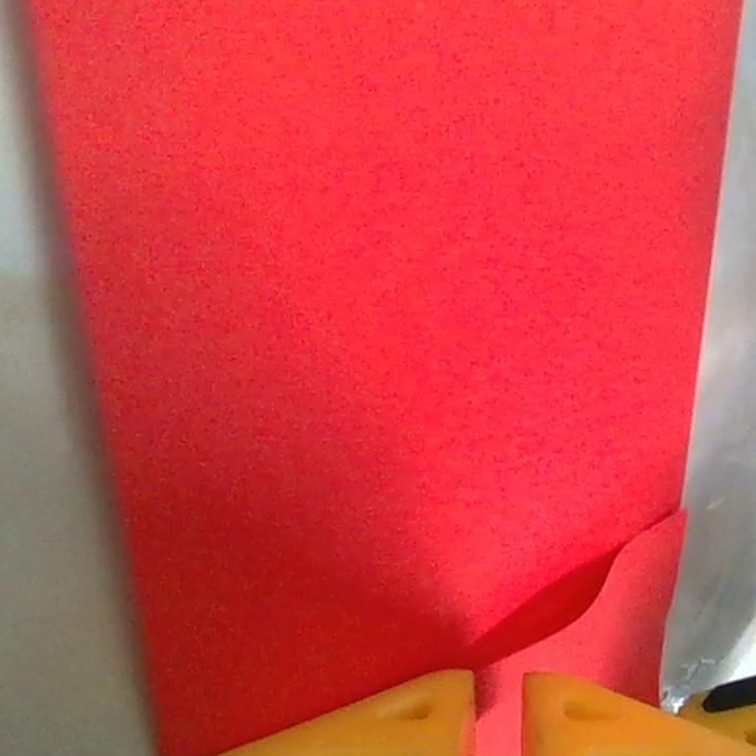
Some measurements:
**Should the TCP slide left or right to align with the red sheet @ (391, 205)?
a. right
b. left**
b

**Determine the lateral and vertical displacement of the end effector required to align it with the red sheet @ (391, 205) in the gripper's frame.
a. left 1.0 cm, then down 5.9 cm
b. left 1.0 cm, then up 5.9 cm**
b

